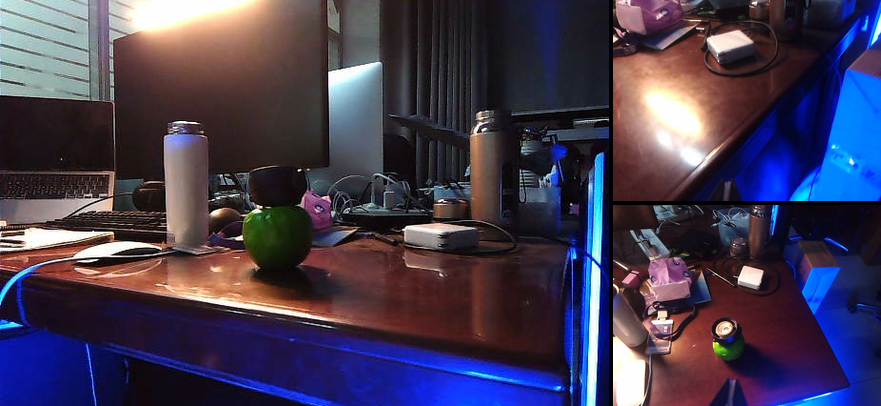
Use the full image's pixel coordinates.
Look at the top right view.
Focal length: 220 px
the box at x=875, y=129 camera distance = 336 mm
d_depth(the spot at pixel x=862, y=30, the spot at pixel x=619, y=53) = 121 mm
camera range to the spot at pixel x=682, y=128 = 293 mm
